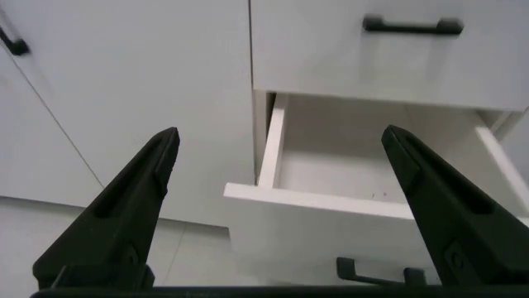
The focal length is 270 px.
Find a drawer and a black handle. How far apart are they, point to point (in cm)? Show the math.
Drawer: at (316, 55), depth ≈ 35.3 cm
Black handle: at (449, 26), depth ≈ 29.7 cm
Offset in the image plane ≈ 13.6 cm
Depth offset = 35.3 - 29.7 = 5.6 cm
Distance = √(offset in the image plane² + depth offset²) = √(13.6² + 5.6²) = 14.7 cm
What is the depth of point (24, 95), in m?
0.481
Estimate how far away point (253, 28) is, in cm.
34.0
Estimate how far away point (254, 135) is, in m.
0.465
